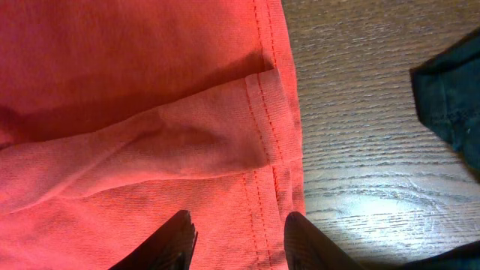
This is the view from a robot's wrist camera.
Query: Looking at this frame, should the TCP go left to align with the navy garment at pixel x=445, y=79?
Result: no
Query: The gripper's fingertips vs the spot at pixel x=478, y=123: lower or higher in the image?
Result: lower
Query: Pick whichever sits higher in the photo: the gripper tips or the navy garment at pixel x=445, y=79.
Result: the navy garment at pixel x=445, y=79
